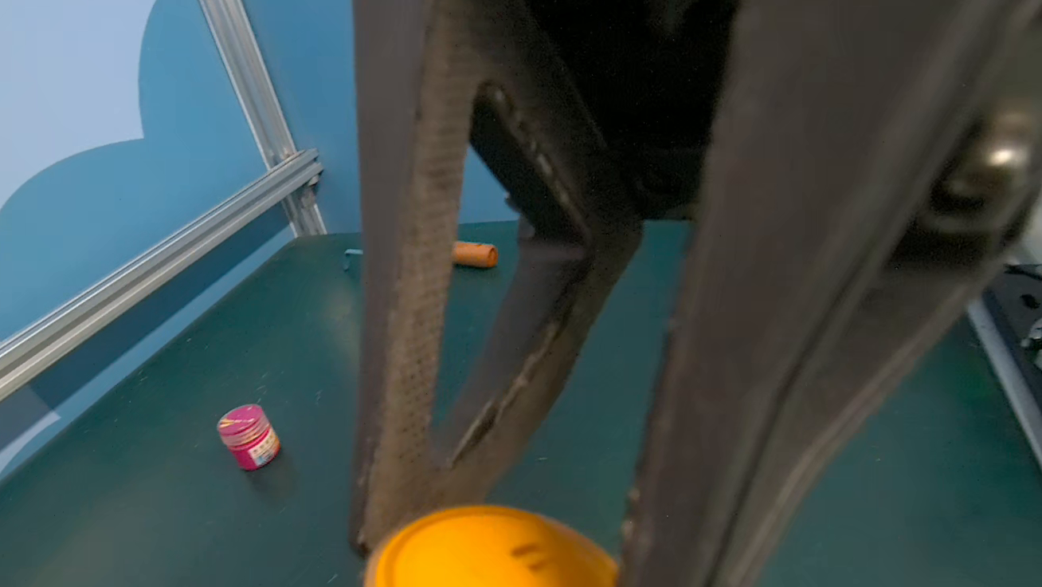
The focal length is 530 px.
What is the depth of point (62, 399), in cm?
50.4
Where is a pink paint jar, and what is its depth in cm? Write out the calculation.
Location: (244, 428)
Edge pixels: (232, 410), (265, 463)
Span in pixels = sqrt((265 - 232)**2 + (463 - 410)**2) = 62 px
Real span ~ 4.2 cm
Distance from the camera = focal length * real span / span in pixels = 530 * 4.2 / 62 = 35.9 cm
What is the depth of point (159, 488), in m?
0.393
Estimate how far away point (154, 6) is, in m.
0.568
